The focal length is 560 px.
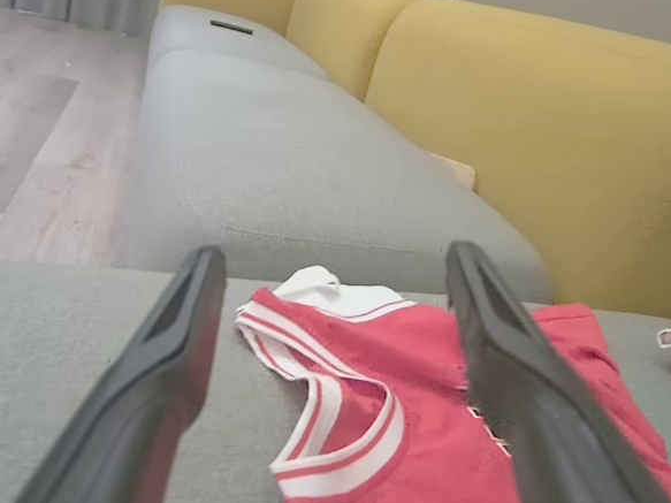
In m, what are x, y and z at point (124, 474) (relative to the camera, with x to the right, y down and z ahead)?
(-0.024, 0.026, 0.066)

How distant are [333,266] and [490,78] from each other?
0.64 metres

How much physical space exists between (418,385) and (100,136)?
5.200 feet

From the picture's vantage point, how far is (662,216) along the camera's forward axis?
74.3 cm

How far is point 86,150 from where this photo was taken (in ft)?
5.10

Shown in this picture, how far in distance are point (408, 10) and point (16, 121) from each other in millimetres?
1186

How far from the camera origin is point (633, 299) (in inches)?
31.12

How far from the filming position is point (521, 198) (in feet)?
3.18

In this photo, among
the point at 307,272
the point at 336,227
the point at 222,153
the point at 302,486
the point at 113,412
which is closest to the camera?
the point at 113,412

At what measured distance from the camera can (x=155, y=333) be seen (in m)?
0.09

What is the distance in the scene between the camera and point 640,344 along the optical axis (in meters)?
0.55

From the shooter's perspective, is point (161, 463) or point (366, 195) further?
point (366, 195)

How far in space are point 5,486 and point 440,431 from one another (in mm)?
220

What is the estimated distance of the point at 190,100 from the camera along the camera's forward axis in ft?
3.28

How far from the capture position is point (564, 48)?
0.95 m

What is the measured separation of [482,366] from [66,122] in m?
1.89

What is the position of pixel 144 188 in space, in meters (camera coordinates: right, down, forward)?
(-0.275, -0.091, 0.802)

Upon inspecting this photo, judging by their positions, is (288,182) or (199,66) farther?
(199,66)

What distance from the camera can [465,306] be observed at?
0.09m

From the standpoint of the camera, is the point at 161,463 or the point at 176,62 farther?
the point at 176,62

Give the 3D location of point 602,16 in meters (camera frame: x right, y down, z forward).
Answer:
(0.616, -0.542, 1.255)

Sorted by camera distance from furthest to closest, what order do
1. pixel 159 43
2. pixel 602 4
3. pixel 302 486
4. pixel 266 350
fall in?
pixel 159 43 → pixel 602 4 → pixel 266 350 → pixel 302 486

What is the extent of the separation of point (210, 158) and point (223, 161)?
0.03 metres
